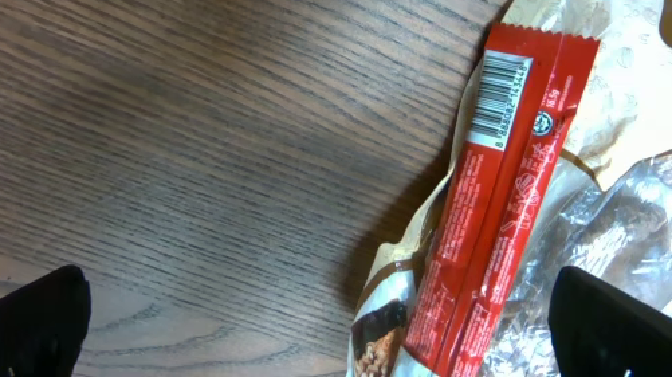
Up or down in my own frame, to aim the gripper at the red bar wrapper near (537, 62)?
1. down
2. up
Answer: 2
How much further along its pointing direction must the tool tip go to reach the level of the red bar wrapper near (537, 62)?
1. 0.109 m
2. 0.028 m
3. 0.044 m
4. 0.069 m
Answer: 4
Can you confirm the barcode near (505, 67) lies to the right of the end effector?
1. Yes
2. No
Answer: 1
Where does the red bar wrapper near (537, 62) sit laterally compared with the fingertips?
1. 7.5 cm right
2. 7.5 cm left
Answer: 1
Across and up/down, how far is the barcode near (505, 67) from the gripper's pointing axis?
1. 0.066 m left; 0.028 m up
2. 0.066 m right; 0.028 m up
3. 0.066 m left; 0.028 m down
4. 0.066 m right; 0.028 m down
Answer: 2
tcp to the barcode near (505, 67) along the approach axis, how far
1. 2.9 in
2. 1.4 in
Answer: 1
